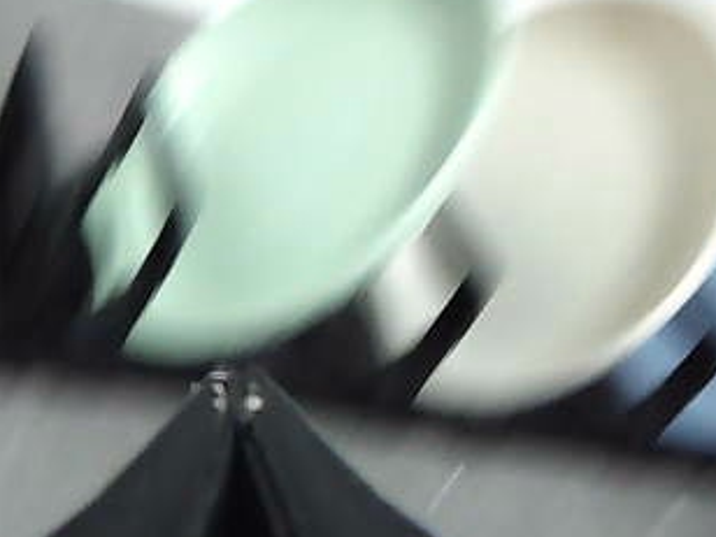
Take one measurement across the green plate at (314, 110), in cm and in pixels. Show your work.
True size ≈ 18.3 cm
Edge pixels: (96, 272), (496, 26)
Size in pixels = sqrt((496 - 96)^2 + (272 - 26)^2) = 470 px
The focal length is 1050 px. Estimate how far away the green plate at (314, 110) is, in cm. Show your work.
Distance from the camera = focal length * true size / size in pixels = 1050 * 18.3 / 470 = 40.9 cm
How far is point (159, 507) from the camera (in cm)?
9.4
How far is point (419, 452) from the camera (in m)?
0.455
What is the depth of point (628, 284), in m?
0.433
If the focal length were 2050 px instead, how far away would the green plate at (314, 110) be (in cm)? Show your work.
Distance from the camera = focal length * true size / size in pixels = 2050 * 18.3 / 470 = 79.8 cm
